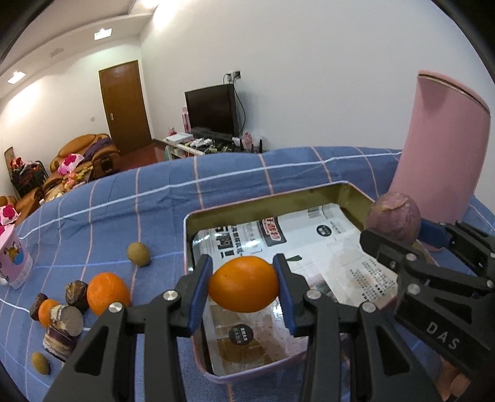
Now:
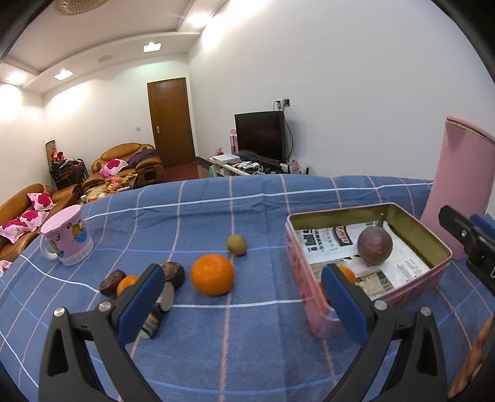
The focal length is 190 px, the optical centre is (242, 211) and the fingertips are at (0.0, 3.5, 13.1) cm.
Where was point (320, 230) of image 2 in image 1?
[239, 227]
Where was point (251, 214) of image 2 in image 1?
[159, 211]
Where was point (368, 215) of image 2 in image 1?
[311, 199]
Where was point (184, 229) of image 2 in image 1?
[96, 237]
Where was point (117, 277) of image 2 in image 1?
[38, 302]
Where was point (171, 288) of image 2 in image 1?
[77, 312]
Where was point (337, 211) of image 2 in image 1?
[262, 200]
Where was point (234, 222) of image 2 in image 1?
[141, 223]
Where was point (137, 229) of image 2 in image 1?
[62, 241]
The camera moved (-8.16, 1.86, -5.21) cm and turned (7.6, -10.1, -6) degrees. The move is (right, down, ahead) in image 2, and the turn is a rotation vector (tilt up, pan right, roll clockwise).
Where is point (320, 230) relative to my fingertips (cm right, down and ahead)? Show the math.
In image 1: (239, 227)
Lens distortion: too large to triangulate
Depth by eye ~ 25.8 cm
Right of the camera ~ 11.4 cm
Down from the camera ~ 2.8 cm
From the fingertips = (right, down, depth) - fingertips = (11.4, 2.8, 25.8) - (0.0, 3.5, 13.1) = (11.4, -0.7, 12.7) cm
Would closing now pinch that exact spot? no
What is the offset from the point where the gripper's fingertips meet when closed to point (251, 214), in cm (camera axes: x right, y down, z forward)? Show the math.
In image 1: (159, 211)
Lens distortion: too large to triangulate
Depth by eye ~ 29.2 cm
Right of the camera = (x - centre x) * depth / focal length = (251 - 242) * 29.2 / 190 = 1.4 cm
Down from the camera = (y - centre y) * depth / focal length = (214 - 211) * 29.2 / 190 = 0.5 cm
From the fingertips = (right, down, depth) - fingertips = (1.4, 0.5, 29.2) - (0.0, 3.5, 13.1) = (1.4, -3.0, 16.1) cm
Would closing now pinch that exact spot? no
